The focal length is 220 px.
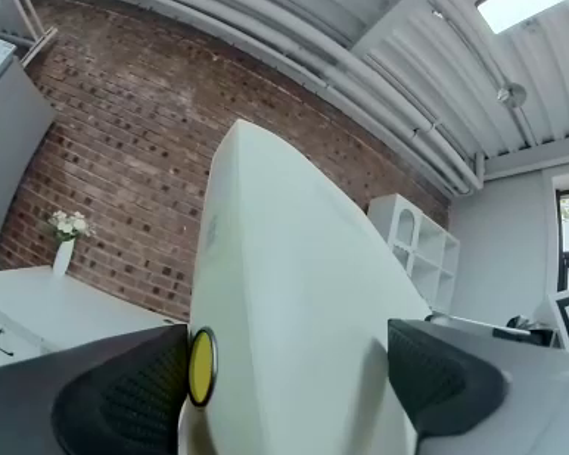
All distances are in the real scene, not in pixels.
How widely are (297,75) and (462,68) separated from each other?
4.340 feet

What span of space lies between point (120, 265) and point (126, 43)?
57.37 inches

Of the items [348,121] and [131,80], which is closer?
[131,80]

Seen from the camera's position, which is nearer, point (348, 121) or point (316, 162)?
point (316, 162)

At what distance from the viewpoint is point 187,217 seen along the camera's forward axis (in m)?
1.189

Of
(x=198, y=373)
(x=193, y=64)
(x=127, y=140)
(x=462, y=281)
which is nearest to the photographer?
(x=198, y=373)

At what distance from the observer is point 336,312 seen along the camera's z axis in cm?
9.4

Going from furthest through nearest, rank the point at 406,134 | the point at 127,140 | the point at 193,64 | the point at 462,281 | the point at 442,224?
the point at 442,224
the point at 462,281
the point at 406,134
the point at 193,64
the point at 127,140

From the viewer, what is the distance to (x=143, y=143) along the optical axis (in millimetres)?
1112

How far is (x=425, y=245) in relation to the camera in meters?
1.672

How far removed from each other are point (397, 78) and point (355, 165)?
0.831m

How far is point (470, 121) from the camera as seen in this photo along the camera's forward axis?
156.8cm

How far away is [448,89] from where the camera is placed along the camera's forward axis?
139.7 centimetres

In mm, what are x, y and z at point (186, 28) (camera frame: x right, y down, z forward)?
(-741, -1449, 1224)

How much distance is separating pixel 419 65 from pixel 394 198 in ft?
3.682

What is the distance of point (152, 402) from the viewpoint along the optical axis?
2.29 inches

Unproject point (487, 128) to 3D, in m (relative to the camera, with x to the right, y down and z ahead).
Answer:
(1.949, -0.949, 1.554)

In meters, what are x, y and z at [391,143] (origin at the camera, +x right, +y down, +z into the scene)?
(0.993, -0.785, 1.860)

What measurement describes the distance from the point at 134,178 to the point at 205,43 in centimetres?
110.1

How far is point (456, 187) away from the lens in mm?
1980

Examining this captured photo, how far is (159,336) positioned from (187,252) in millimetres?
1210

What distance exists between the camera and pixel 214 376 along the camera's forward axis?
68mm

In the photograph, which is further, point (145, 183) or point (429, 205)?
point (429, 205)
